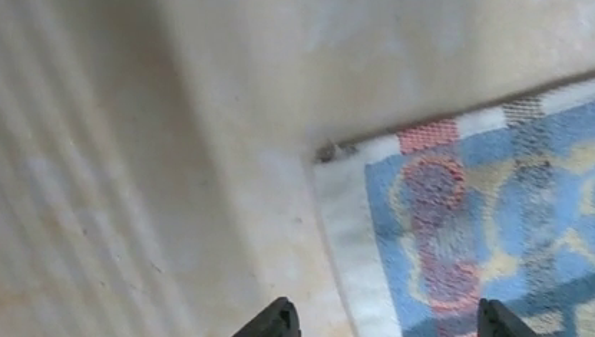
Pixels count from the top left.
Now find how far the spot at pixel (450, 225) is from the spot at pixel (343, 83). Report lengths in cm. Round it. It comes to 6 centimetres.
Which one's further back, the spot at pixel (232, 12) or the spot at pixel (106, 336)? Probably the spot at pixel (106, 336).
please estimate depth for the spot at pixel (271, 10)
Report lengths in cm. Round it. Its depth is about 16 centimetres.
